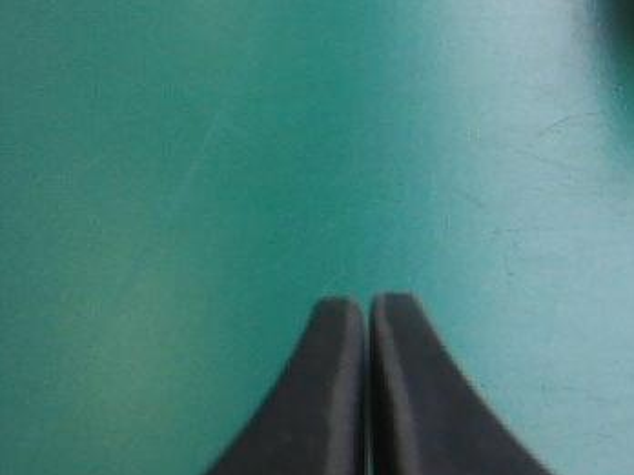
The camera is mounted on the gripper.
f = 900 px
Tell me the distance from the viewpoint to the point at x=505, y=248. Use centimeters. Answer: 32.1cm.
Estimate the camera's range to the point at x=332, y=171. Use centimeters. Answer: 35.4cm.
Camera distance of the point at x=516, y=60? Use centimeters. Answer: 38.0cm.
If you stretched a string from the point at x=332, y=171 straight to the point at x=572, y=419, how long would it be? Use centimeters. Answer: 13.1cm.
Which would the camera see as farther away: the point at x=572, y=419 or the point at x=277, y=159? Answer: The point at x=277, y=159.
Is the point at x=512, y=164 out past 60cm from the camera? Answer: No.
